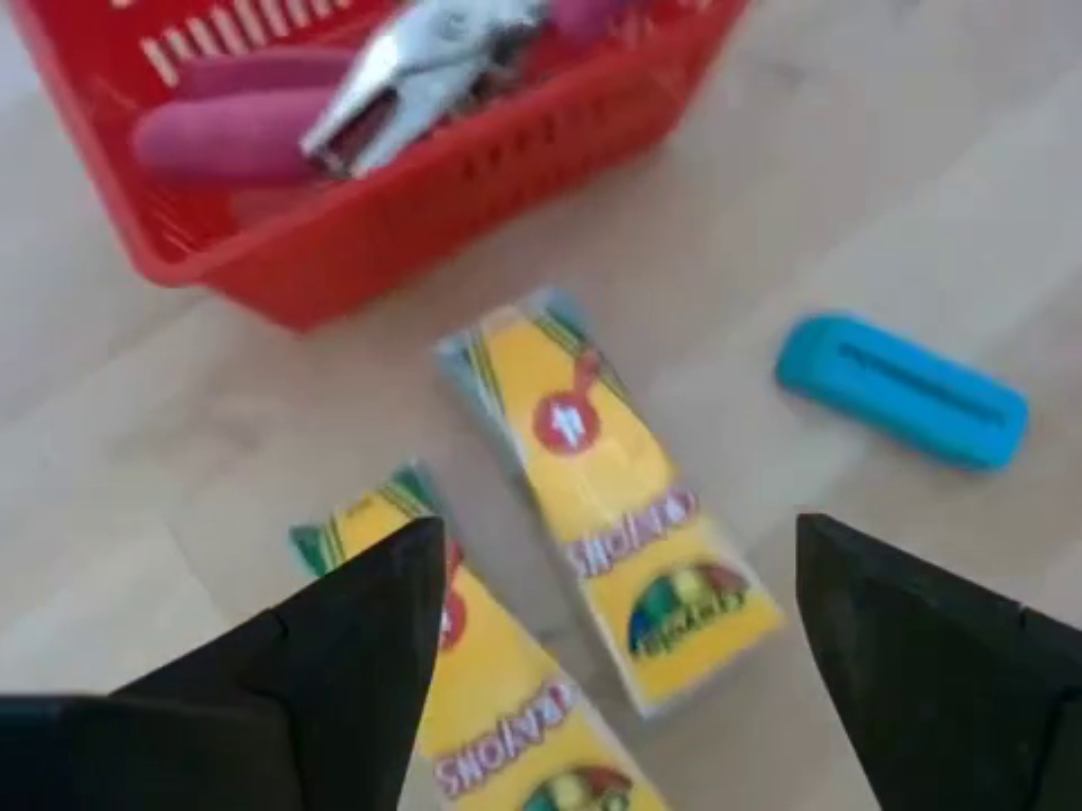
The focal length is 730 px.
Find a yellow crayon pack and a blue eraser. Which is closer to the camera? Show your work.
Yellow crayon pack: at (679, 600), depth ≈ 15.1 cm
Blue eraser: at (929, 402), depth ≈ 17.3 cm
Depths: 15.1 < 17.3
Closer: yellow crayon pack
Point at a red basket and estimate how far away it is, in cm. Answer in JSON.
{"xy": [303, 260], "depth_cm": 15.8}
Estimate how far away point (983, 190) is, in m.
0.202
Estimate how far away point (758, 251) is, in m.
0.197
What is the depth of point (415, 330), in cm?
19.3
